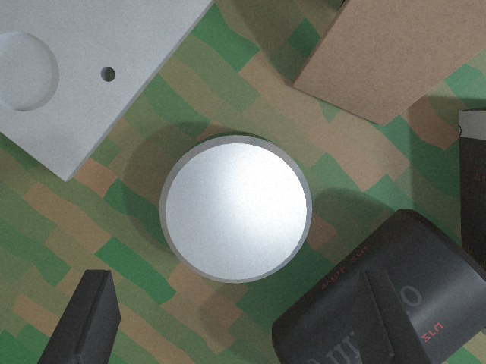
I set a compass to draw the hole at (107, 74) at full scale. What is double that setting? approximately 8mm
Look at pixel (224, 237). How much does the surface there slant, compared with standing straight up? approximately 90°
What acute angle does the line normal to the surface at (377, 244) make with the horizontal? approximately 7°
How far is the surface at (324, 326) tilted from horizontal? approximately 57°
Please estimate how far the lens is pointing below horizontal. approximately 79°
